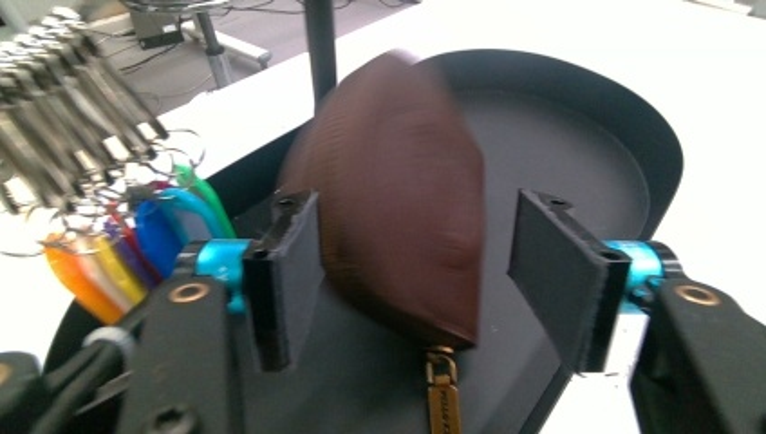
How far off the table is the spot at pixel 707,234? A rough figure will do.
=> 0 cm.
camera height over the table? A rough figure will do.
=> 15 cm.
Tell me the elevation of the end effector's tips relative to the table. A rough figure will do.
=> 6 cm.
